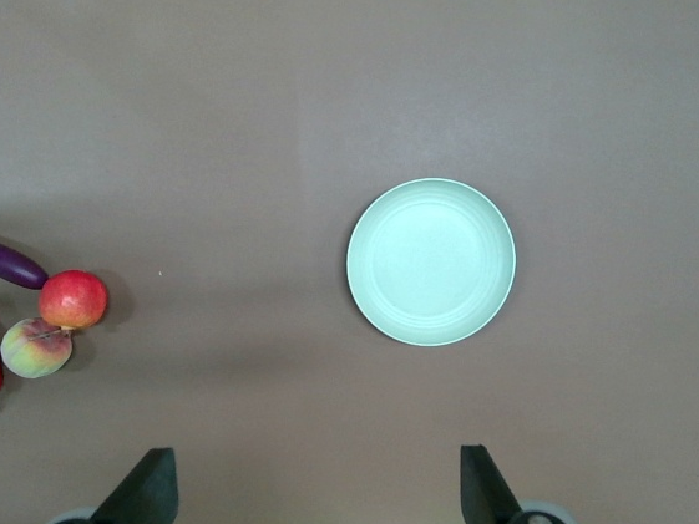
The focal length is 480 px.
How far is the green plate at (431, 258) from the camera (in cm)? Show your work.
Real size ≈ 22.8 cm
Opposite edges: (370, 322), (490, 202)
Apparent size = √((490 - 370)² + (322 - 202)²) = 170 px
Depth = focal length × real size / apparent size = 480 × 22.8 / 170 = 64.4 cm
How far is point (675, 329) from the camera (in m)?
0.684
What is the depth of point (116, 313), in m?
0.683
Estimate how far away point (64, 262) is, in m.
0.672
